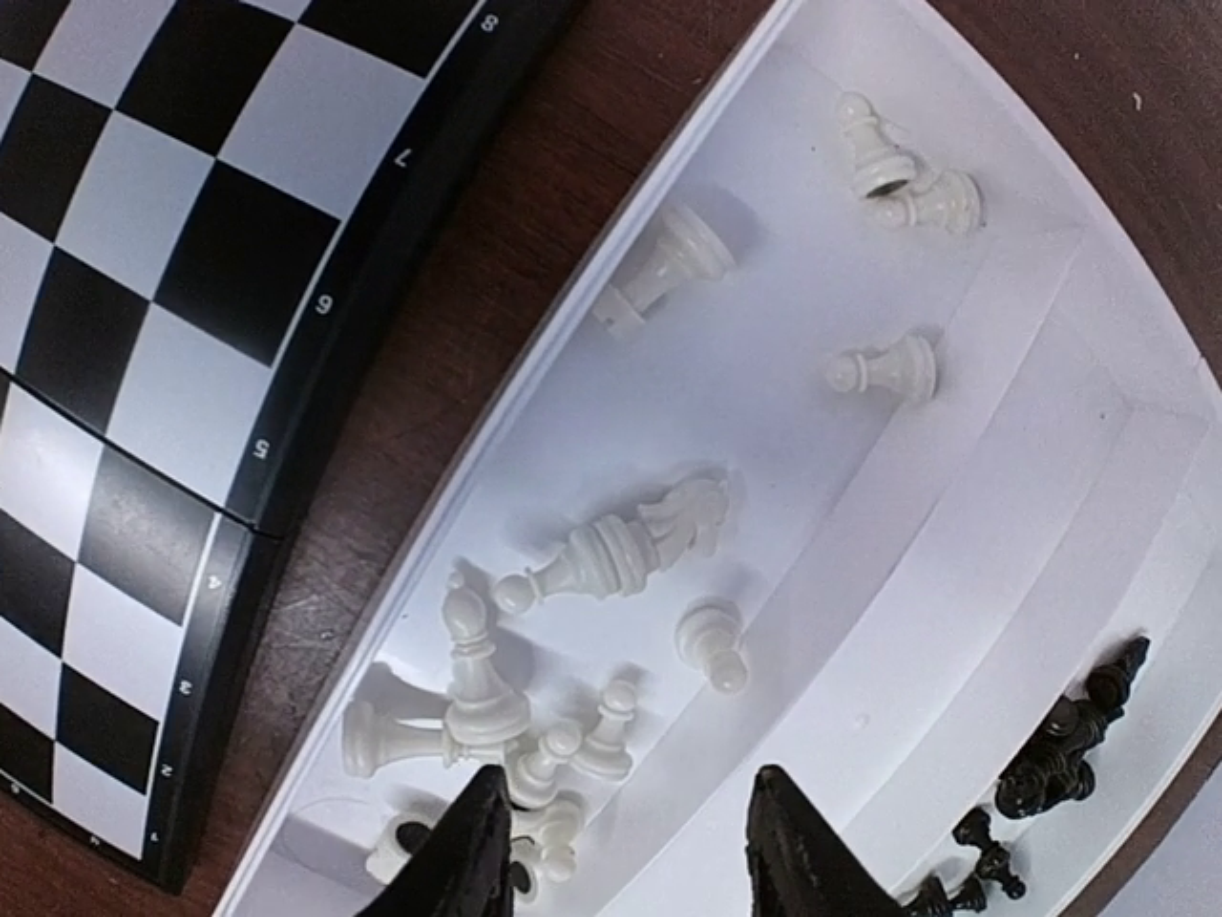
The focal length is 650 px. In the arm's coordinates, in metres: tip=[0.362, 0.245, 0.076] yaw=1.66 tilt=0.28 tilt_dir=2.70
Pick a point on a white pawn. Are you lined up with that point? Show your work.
White pawn: pixel (711, 631)
Going straight down, the gripper lands at: (593, 643)
Offset right in the picture ≈ 0.026 m
Offset up in the picture ≈ 0.004 m
Picture right, in the arm's axes = (cos(yaw), sin(yaw)) = (cos(1.66), sin(1.66)) = (-0.089, 0.996)
Picture up, in the arm's axes = (-sin(yaw), cos(yaw)) = (-0.996, -0.089)
Move = offset right · picture right + offset up · picture up = 0.026 · (-0.089, 0.996) + 0.004 · (-0.996, -0.089) = (-0.006, 0.026) m
Goal = tip + move = (0.362, 0.245) + (-0.006, 0.026) = (0.356, 0.271) m
Distance to move = √((-0.006)² + 0.026²) = 0.027 m
Lined up (within 0.02 m)? 0.027 ≥ 0.02, so no
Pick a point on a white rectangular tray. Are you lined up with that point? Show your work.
White rectangular tray: pixel (930, 564)
Going straight down, the gripper lands at: (593, 643)
Offset right in the picture ≈ 0.091 m
Offset up in the picture ≈ 0.011 m
Picture right, in the arm's axes = (cos(yaw), sin(yaw)) = (cos(1.66), sin(1.66)) = (-0.089, 0.996)
Picture up, in the arm's axes = (-sin(yaw), cos(yaw)) = (-0.996, -0.089)
Move = offset right · picture right + offset up · picture up = 0.091 · (-0.089, 0.996) + 0.011 · (-0.996, -0.089) = (-0.019, 0.090) m
Goal = tip + move = (0.362, 0.245) + (-0.019, 0.090) = (0.343, 0.335) m
Distance to move = √((-0.019)² + 0.090²) = 0.092 m
Lined up (within 0.02 m)? 0.092 ≥ 0.02, so no
